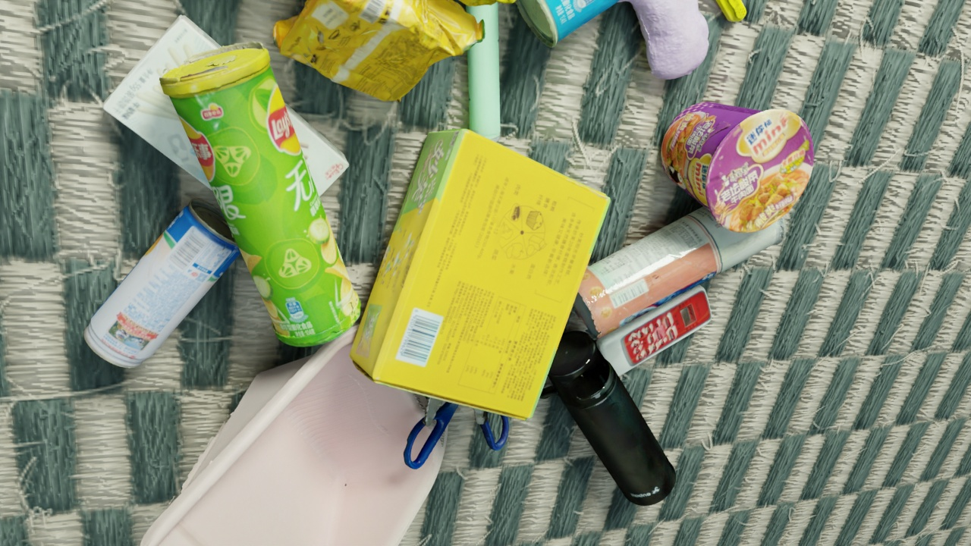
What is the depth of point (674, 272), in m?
0.655
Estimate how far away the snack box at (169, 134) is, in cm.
52.2
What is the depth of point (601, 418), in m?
0.737
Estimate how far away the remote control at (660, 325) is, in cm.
76.1
